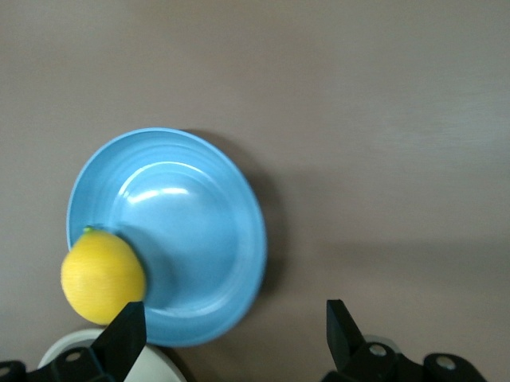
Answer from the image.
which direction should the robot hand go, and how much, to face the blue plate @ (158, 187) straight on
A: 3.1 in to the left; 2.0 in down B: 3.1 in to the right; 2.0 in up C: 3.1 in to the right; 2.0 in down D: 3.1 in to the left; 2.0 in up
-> D: 3.1 in to the left; 2.0 in up
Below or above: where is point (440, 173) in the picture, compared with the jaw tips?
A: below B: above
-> B: above
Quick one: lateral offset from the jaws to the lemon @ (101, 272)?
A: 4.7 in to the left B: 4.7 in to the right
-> A: 4.7 in to the left
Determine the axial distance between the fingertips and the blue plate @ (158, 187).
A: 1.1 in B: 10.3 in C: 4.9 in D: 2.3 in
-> C: 4.9 in
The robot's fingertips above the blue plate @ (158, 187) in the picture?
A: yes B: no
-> B: no
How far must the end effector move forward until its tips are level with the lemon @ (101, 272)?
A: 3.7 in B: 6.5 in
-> A: 3.7 in
